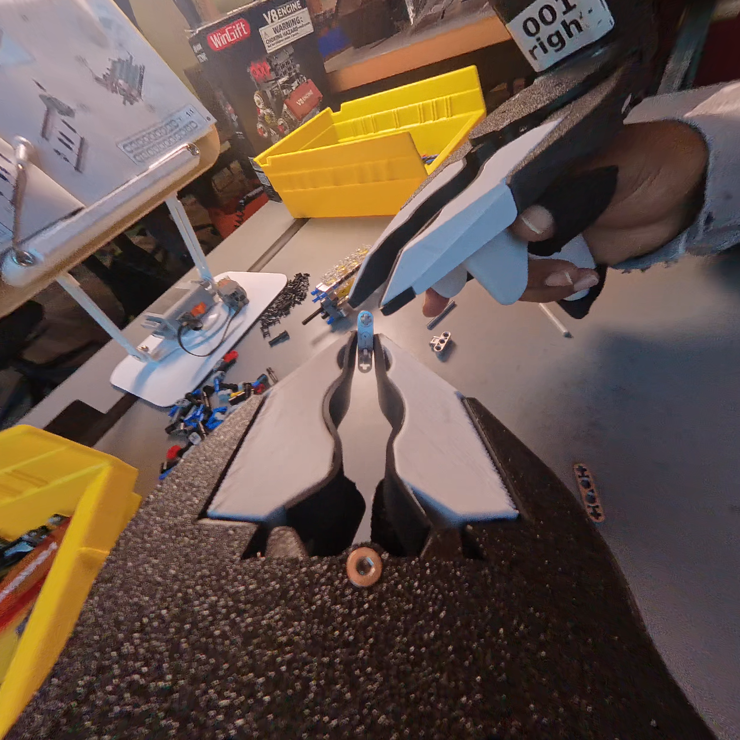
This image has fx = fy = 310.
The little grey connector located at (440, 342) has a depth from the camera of 273 mm.
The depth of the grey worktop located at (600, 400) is 204 mm.
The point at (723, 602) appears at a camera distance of 134 mm.
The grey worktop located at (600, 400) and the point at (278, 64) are 696 mm apart.
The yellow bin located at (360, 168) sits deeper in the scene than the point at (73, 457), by 189 mm.
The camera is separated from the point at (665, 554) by 149 mm.
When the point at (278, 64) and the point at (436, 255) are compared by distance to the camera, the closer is the point at (436, 255).
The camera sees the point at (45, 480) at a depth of 231 mm.
